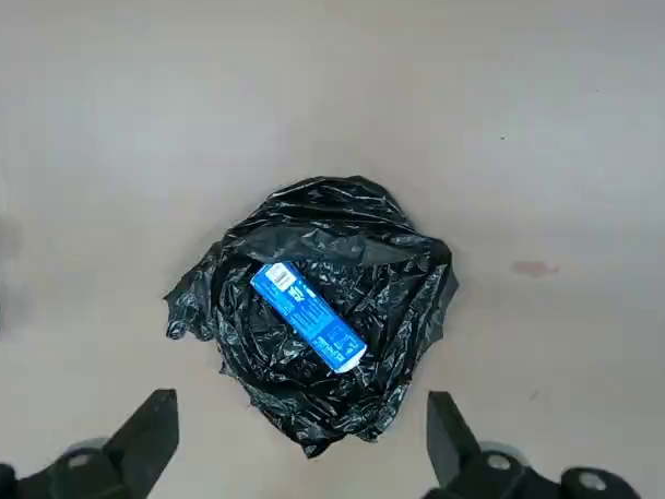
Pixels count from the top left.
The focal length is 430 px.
distance from the spot at pixel (633,43) to the blue cookie packet near (310,318) is roughly 570mm
When the spot at pixel (418,472) and the spot at pixel (633,43) are compared by camera distance, the farther is the spot at pixel (418,472).
From where the picture was taken, the blue cookie packet near (310,318) is about 570mm away.
